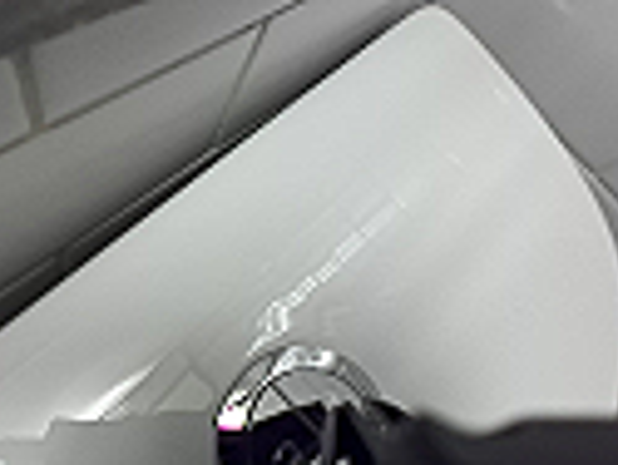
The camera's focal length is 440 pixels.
The camera sees the point at (145, 244) at a depth of one hundred fifty-seven millimetres.
As for the point at (521, 304) and the point at (126, 319), the farther away is the point at (521, 304).
The camera is separated from the point at (195, 289) by one hundred sixty-two millimetres.
In this image, the depth of the point at (575, 244) is roughly two hundred twenty-one millimetres.
The point at (462, 170) appears at a camera distance of two hundred sixteen millimetres.
From where the picture was taken, the point at (160, 299) is about one hundred fifty-seven millimetres away.
